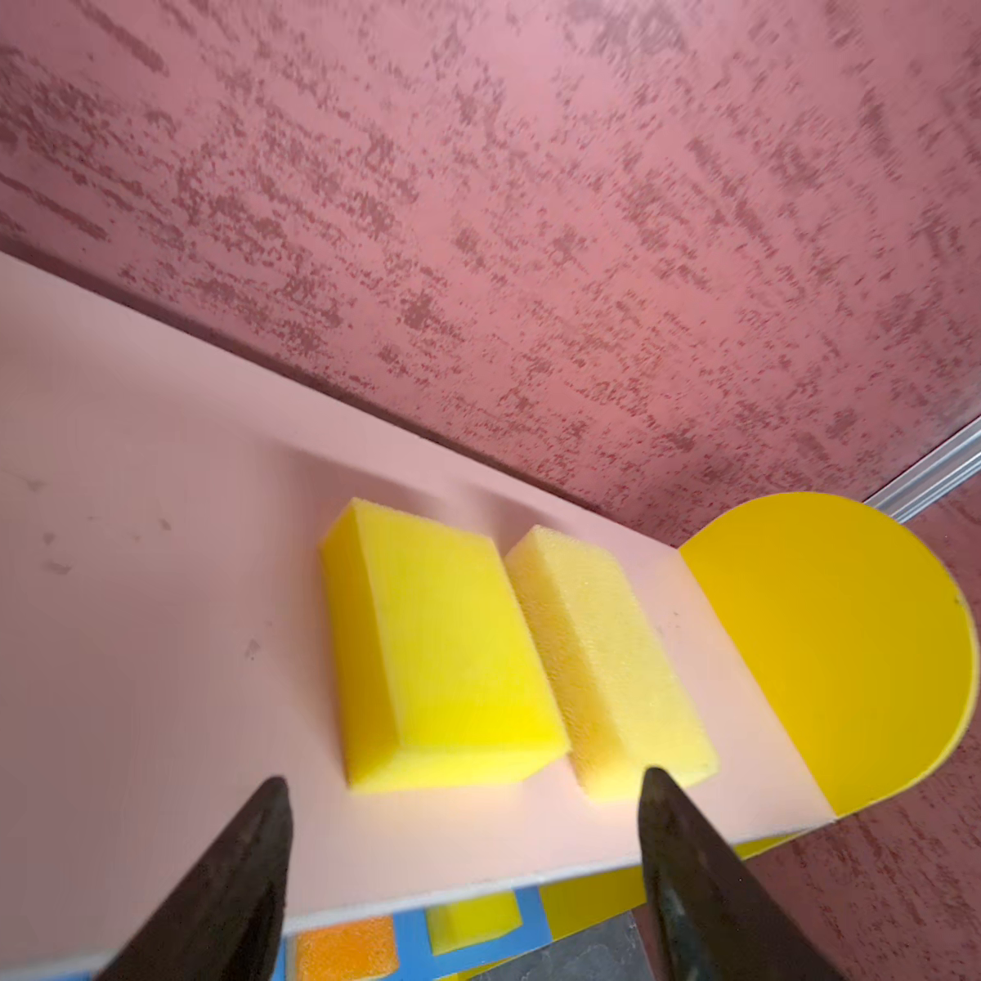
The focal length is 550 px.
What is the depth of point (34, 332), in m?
0.185
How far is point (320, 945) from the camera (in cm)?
34.6
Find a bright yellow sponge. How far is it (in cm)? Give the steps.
Position in the image: (474, 921)
Endpoints: (428, 932), (519, 913)
Size in the image = √((519 - 428)² + (932 - 913)²) = 93 px
Physical size ≈ 7.3 cm
Distance = focal length × physical size / size in the image = 550 × 7.3 / 93 = 43.2 cm
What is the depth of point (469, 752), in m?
0.158
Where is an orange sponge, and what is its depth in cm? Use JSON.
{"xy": [333, 945], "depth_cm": 35.0}
